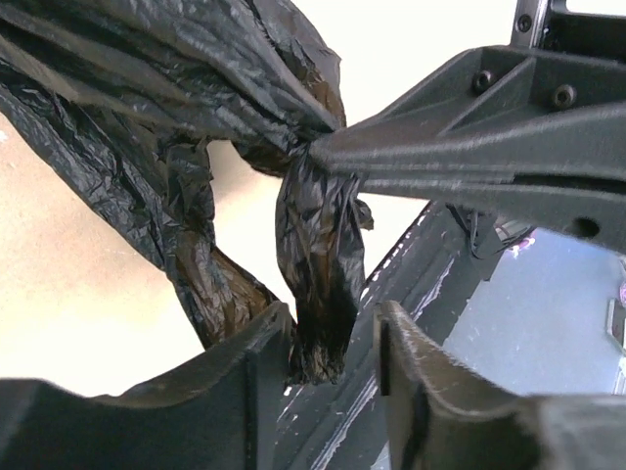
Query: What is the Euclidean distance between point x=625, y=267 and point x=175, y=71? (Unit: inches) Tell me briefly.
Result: Best guess: 36.1 inches.
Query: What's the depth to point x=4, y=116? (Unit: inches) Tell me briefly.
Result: 9.1 inches from the camera.
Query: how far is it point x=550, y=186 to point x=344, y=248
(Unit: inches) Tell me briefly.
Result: My estimate is 2.4 inches.
